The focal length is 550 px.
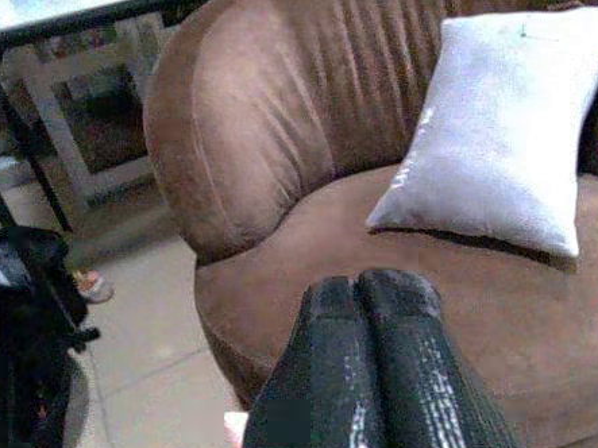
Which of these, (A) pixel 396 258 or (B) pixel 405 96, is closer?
(A) pixel 396 258

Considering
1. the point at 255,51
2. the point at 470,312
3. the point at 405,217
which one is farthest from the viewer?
the point at 255,51

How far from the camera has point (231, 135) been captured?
32.96 inches

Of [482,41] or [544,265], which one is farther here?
[482,41]

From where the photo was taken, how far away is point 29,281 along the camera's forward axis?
1246 millimetres

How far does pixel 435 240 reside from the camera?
76.1 centimetres

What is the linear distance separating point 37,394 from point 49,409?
4.6 centimetres

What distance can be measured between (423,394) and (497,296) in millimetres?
652

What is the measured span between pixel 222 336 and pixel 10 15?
734mm

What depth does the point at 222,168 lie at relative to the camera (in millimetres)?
820

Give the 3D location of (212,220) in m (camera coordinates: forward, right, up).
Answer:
(0.829, -0.128, 0.004)

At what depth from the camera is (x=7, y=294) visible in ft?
3.885

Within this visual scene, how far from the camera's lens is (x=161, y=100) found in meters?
0.817

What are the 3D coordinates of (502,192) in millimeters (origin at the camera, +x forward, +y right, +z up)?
(690, 254, 39)

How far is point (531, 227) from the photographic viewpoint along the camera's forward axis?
0.677 m

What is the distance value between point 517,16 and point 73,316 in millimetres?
1135

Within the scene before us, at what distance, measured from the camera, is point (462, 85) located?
2.650 feet

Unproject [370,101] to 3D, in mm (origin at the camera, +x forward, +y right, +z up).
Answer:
(984, 125, 214)

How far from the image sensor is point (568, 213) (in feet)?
2.244

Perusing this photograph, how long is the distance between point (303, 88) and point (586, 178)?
0.489 meters

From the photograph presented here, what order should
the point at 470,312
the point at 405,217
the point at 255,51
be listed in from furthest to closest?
the point at 255,51
the point at 405,217
the point at 470,312

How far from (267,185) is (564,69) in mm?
460

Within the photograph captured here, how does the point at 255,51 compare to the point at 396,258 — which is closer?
the point at 396,258
